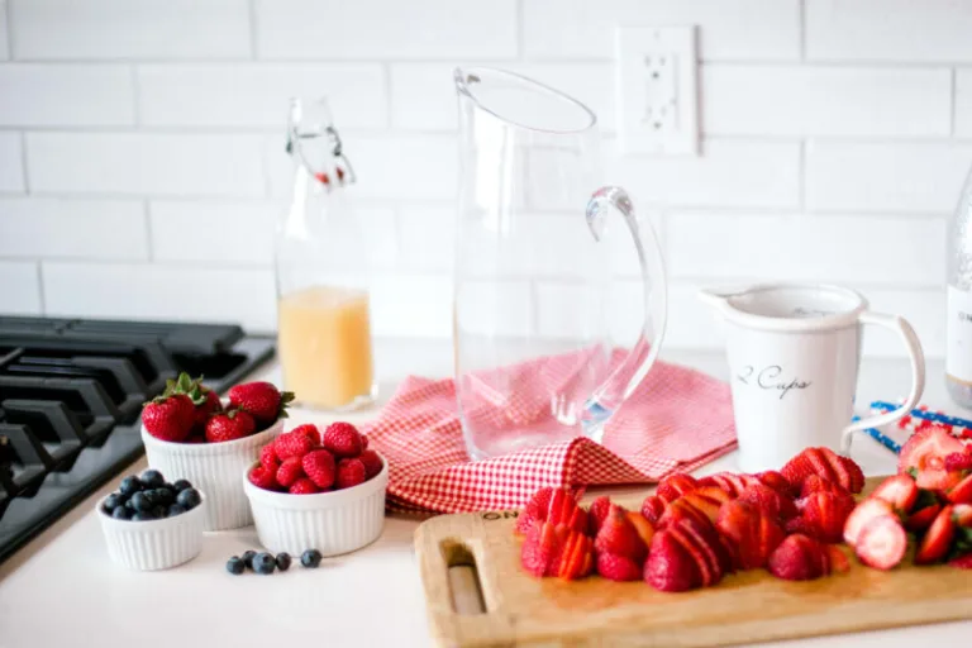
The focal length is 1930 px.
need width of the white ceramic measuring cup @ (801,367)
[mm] Approximately 127 mm
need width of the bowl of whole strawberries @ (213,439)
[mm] Approximately 87 mm
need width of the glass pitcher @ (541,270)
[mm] Approximately 130 mm
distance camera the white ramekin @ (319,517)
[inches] Approximately 46.0 in
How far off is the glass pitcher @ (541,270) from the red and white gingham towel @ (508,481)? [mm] Approximately 136 mm
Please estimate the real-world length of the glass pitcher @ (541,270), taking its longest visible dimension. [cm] Approximately 23.6 cm
